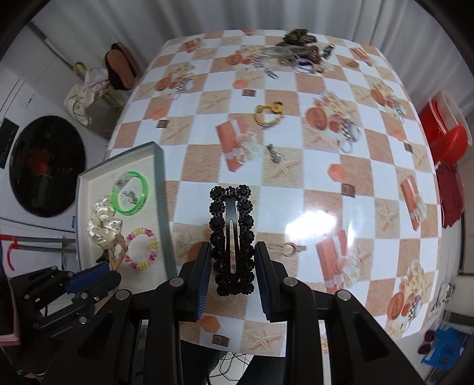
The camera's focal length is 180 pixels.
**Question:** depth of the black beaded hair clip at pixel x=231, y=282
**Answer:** 12.0 cm

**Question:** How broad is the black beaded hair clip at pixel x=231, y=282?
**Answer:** 2.9 cm

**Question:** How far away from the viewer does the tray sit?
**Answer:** 30.1 cm

